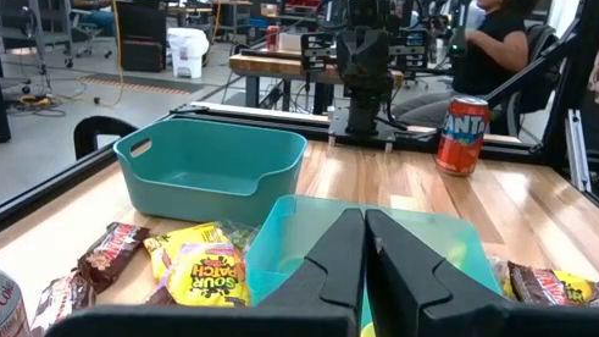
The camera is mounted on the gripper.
From where the camera is, is the point at column 176, row 263 the more distant one compared to the point at column 375, row 154? Yes or no?

no

which of the point at column 449, row 149 and the point at column 55, row 169 does the camera see from farther away

the point at column 55, row 169

How far is the point at column 131, row 155 from me, looking through this camera?

approx. 48.3 cm

From where the camera sits, does the point at column 577, row 241 lie nearer than the point at column 57, row 71? Yes or no?

yes

